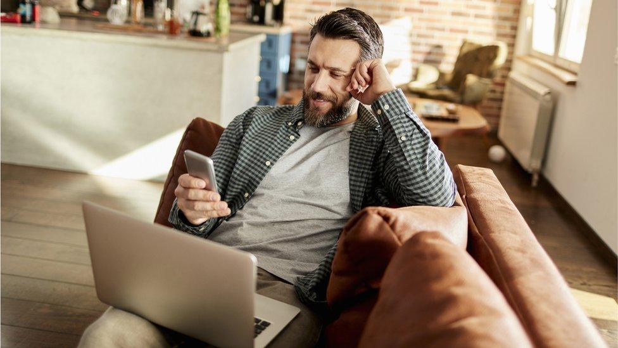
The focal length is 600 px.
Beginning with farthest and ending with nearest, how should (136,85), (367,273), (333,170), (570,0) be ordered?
(570,0)
(136,85)
(333,170)
(367,273)

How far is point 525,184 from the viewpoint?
447cm

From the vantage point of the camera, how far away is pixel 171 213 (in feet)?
5.36

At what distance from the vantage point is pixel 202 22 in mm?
3916

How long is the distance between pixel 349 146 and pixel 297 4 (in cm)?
492

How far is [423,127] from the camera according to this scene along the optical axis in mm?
1558

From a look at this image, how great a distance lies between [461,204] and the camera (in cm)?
157

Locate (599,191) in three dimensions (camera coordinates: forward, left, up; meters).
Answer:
(3.35, -1.61, -0.10)

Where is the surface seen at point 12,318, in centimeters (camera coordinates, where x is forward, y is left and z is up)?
(214, 105, -51)

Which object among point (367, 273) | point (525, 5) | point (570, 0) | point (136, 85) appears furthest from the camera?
point (525, 5)

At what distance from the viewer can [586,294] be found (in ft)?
8.94

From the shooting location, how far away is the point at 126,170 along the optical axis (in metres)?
3.85

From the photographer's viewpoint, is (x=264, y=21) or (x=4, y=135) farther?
(x=264, y=21)

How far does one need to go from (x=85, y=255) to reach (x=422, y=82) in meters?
4.03

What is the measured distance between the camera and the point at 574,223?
12.0 feet

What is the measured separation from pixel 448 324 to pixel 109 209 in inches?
26.2

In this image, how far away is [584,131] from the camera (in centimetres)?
373

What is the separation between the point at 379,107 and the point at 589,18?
2.93 meters

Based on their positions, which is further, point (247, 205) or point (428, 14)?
point (428, 14)

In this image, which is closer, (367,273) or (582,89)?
(367,273)

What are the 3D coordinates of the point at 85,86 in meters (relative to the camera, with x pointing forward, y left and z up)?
(3.74, 1.39, 0.54)

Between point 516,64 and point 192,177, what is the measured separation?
5224 millimetres

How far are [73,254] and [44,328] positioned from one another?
2.05 feet
